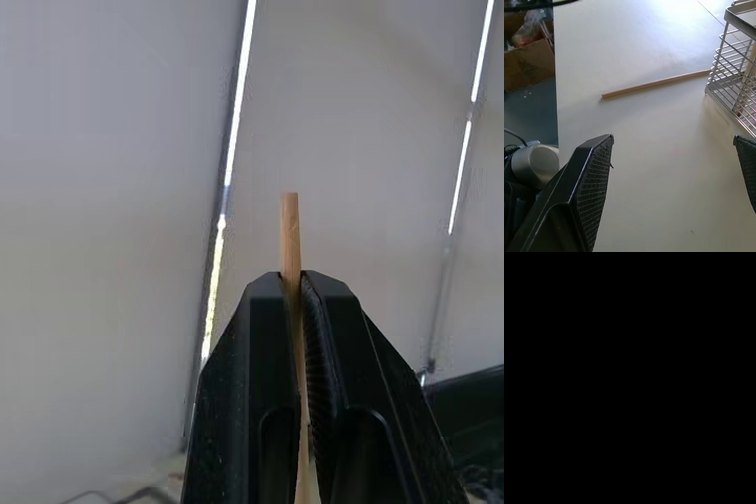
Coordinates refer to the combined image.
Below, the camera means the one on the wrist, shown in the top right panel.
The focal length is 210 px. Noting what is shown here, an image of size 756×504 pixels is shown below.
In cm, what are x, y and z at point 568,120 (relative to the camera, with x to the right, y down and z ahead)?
(-9.6, -0.9, 33.2)

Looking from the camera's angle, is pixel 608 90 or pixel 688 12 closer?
pixel 608 90

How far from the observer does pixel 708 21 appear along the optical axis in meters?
0.491

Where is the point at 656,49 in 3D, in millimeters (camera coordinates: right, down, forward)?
(58, -163, 436)

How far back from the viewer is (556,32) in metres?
0.493

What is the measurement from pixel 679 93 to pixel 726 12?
5.90 inches

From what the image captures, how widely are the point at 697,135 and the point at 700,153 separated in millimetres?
31

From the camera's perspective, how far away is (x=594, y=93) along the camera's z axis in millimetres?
364

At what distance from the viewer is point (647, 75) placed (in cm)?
38.6

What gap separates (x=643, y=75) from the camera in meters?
0.386

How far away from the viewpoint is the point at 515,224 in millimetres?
318

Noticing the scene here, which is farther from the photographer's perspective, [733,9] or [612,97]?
[612,97]

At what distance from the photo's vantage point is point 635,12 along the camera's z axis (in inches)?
21.27

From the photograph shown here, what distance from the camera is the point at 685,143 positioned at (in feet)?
0.958

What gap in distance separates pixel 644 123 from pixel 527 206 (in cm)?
24.3

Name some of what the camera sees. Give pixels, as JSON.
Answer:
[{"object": "cardboard box", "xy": [520, 63]}]

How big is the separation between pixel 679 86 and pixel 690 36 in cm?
16.6

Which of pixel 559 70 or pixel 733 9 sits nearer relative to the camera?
pixel 733 9
